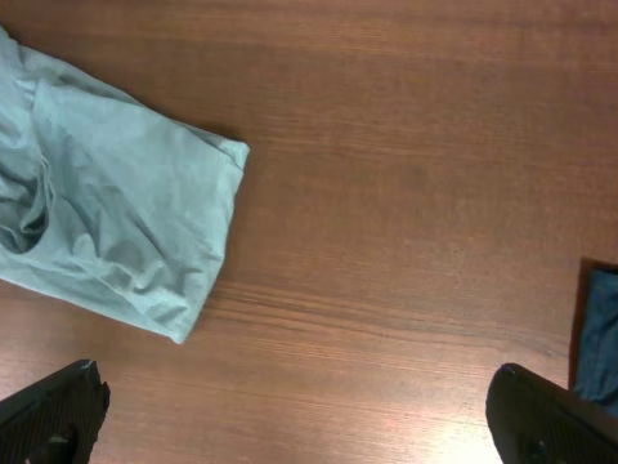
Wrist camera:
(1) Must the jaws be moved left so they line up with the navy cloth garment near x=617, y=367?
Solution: nope
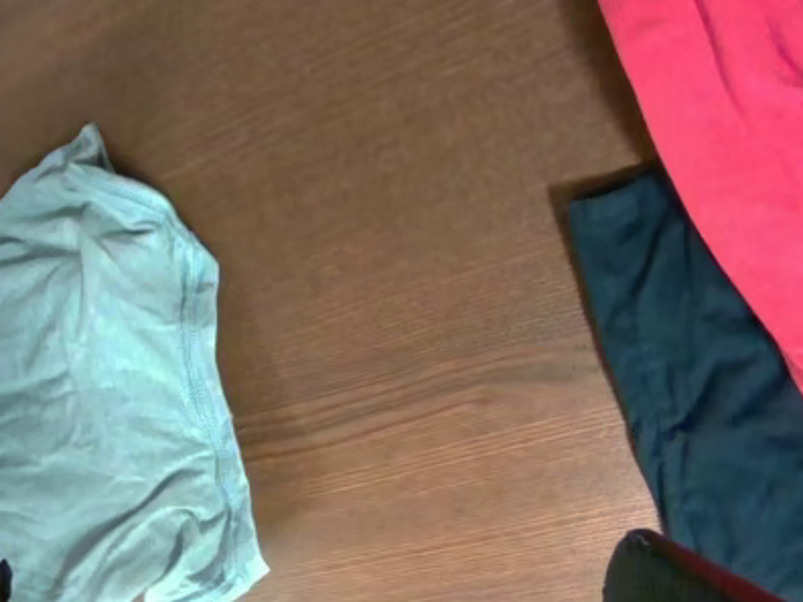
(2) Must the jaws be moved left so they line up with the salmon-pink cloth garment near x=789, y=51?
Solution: nope
